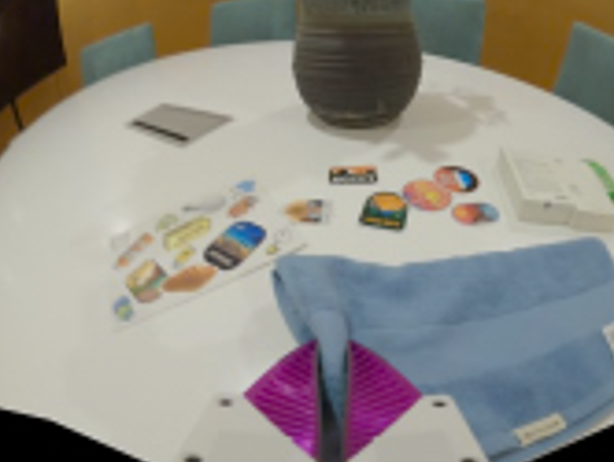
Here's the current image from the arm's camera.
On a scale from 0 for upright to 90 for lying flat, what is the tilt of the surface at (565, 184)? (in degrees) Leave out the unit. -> 89
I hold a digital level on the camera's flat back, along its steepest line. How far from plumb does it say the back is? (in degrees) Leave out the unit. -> 43
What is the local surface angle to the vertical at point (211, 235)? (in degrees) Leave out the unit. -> 90
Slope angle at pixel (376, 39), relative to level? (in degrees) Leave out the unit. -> 74
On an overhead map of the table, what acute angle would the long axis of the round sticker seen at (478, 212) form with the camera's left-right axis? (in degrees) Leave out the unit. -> 4
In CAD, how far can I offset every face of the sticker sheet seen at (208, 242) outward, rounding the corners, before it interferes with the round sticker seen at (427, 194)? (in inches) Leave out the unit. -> 4.9
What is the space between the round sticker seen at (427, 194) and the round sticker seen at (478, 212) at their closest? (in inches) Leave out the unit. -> 0.4
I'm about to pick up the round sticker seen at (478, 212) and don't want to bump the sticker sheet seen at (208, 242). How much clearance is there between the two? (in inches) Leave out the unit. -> 6.3
